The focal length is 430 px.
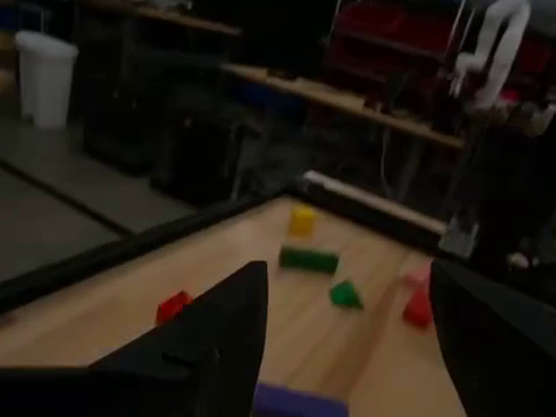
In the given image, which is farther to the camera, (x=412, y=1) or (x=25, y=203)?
(x=412, y=1)

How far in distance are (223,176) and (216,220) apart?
200.2cm

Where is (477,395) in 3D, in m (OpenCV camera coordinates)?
(0.039, 0.036, 0.079)

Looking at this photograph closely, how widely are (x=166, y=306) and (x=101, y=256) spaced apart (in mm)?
108

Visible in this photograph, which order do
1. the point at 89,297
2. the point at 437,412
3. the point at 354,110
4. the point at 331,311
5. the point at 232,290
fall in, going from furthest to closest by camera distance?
the point at 354,110
the point at 331,311
the point at 89,297
the point at 437,412
the point at 232,290

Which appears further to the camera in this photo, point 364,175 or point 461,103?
point 364,175

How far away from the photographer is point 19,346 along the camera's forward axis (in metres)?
0.349

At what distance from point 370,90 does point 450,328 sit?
368.3 centimetres

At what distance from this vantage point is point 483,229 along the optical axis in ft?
2.111

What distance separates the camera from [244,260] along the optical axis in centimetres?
54.7

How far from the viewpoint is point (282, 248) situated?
0.550 m

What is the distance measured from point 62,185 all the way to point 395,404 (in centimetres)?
258.6

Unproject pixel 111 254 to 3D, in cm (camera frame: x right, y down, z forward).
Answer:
(-17.5, 4.9, 47.0)

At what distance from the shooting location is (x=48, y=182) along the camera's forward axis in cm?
255.7

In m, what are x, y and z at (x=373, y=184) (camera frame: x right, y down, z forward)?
(0.798, -0.197, 3.494)

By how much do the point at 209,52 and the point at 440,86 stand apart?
1984mm

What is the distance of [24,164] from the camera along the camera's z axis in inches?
106.76

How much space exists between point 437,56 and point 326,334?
135.79 inches

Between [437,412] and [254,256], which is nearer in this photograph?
[437,412]

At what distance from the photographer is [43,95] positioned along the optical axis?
3.278 meters

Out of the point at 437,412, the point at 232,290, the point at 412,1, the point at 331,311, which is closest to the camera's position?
the point at 232,290

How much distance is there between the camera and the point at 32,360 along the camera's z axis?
1.109 feet

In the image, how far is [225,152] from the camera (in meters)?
2.561
